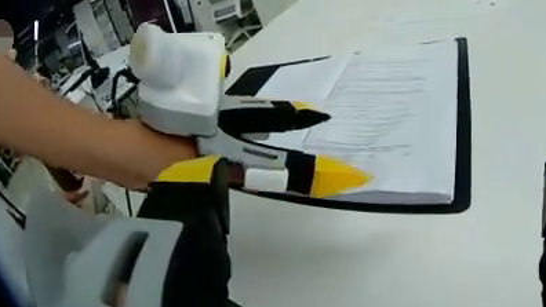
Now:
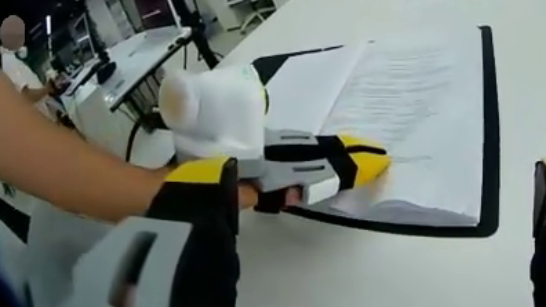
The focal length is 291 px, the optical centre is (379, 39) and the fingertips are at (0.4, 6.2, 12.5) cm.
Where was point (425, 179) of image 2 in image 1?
[404, 167]
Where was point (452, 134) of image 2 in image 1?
[429, 130]
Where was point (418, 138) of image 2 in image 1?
[398, 134]
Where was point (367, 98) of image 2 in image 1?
[352, 102]
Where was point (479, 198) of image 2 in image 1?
[452, 181]
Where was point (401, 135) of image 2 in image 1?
[383, 132]
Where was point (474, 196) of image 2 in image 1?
[448, 180]
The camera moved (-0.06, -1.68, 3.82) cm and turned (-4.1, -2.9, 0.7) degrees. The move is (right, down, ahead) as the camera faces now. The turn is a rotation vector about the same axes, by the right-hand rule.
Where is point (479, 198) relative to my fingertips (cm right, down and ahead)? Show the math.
In image 1: (452, 181)
Lens distortion: too large to triangulate
Depth by eye: about 19.6 cm
Right of the camera: about 7.8 cm
Down from the camera: about 12.7 cm
Offset = (right, down, depth) - fingertips = (7.8, 12.7, 19.6) - (0.4, 6.2, 12.5) = (7.4, 6.5, 7.1) cm
Between the fingers? no
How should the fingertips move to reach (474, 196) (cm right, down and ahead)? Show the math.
In image 1: (448, 180)
Lens distortion: too large to triangulate
Depth by eye: about 19.9 cm
Right of the camera: about 7.6 cm
Down from the camera: about 12.5 cm
Offset = (right, down, depth) - fingertips = (7.6, 12.5, 19.9) - (0.4, 6.2, 12.5) = (7.2, 6.3, 7.4) cm
Between the fingers? no
